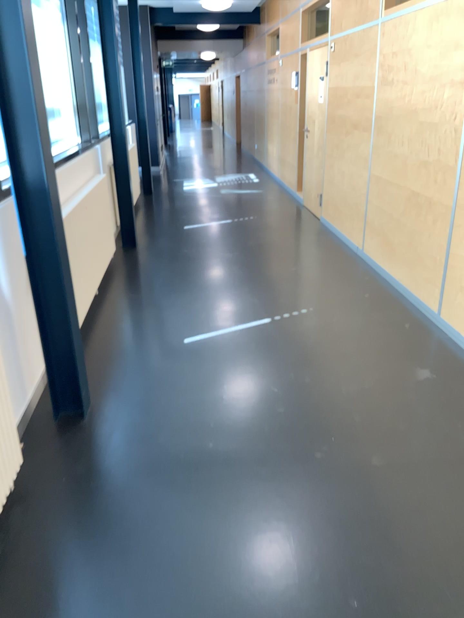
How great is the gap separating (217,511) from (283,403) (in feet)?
2.78

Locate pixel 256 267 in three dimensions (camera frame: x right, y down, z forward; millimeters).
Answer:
(242, -330, 4992)

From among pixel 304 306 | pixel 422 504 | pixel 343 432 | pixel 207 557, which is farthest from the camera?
pixel 304 306

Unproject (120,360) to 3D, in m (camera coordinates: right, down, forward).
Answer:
(-0.69, 0.36, 3.25)

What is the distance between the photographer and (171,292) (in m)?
4.39

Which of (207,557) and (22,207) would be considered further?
(22,207)

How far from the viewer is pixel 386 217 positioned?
173 inches

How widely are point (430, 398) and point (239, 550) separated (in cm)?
144

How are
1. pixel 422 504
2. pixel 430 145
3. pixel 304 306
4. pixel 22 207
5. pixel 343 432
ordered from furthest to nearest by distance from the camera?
pixel 304 306, pixel 430 145, pixel 343 432, pixel 22 207, pixel 422 504

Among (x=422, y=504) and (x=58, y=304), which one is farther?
(x=58, y=304)

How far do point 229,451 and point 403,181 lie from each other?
2.62m

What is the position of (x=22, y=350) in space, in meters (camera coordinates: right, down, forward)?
(-1.03, 0.24, 2.56)

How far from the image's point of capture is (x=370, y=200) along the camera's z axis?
473 centimetres

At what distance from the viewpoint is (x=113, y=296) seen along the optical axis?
428 cm

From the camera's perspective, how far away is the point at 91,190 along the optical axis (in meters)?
4.31

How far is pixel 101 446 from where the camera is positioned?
2.44 meters

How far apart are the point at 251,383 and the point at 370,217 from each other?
2.48m

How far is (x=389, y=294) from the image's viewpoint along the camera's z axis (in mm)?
4281

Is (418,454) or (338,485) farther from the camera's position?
(418,454)

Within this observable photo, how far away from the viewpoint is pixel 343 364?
3168mm

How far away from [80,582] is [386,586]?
1031 millimetres

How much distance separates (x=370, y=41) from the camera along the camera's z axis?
4527mm

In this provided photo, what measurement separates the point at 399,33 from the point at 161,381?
314 centimetres
